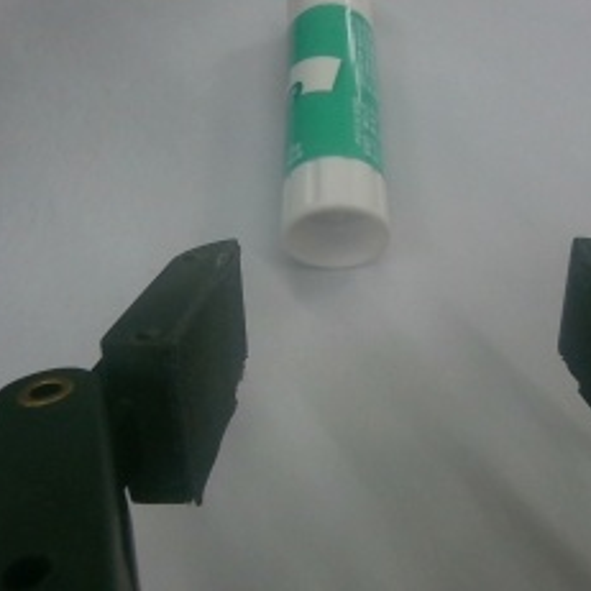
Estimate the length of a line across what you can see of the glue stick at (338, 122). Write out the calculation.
True size ≈ 2.2 cm
Endpoints: (287, 122), (377, 122)
Size in the image = 377 − 287 = 90 px
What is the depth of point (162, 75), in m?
0.179
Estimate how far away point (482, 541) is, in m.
0.107
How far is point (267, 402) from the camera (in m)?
0.122
